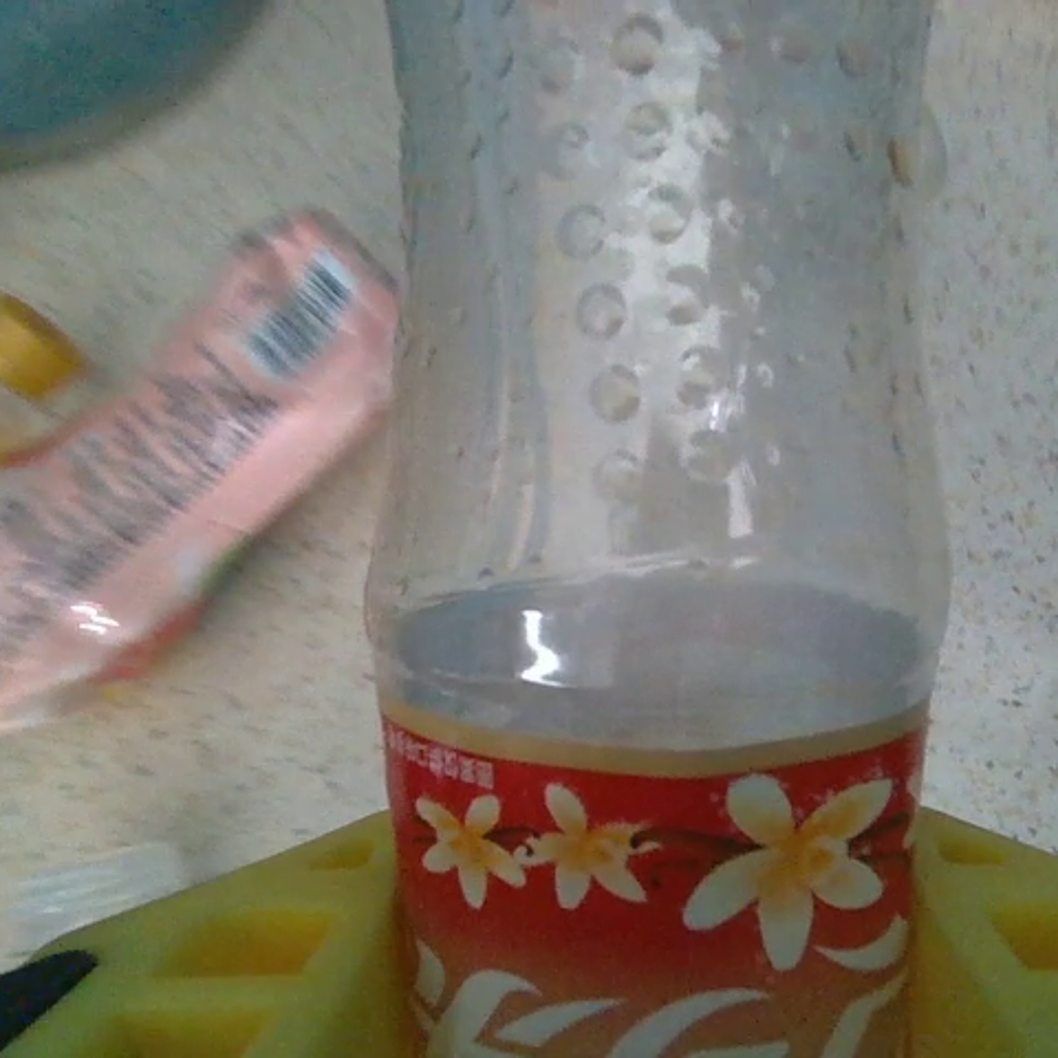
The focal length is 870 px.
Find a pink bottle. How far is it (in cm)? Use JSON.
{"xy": [155, 463], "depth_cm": 22.7}
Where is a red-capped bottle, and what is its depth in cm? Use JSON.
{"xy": [662, 441], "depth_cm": 6.6}
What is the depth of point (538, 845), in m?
0.061
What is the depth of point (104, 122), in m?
0.298
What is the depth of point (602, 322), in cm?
6.8
